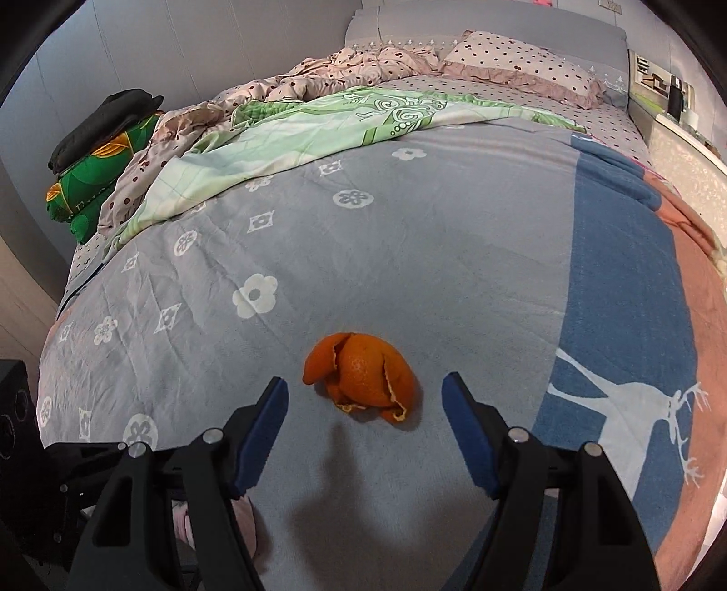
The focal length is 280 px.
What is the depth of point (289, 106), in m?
0.774
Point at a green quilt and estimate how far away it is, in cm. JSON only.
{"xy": [318, 123], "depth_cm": 46.6}
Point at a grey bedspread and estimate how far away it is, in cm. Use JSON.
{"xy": [409, 255], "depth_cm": 21.6}
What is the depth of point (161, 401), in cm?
17.8
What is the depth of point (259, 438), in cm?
8.2
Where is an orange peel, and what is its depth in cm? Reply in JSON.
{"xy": [361, 378], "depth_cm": 13.6}
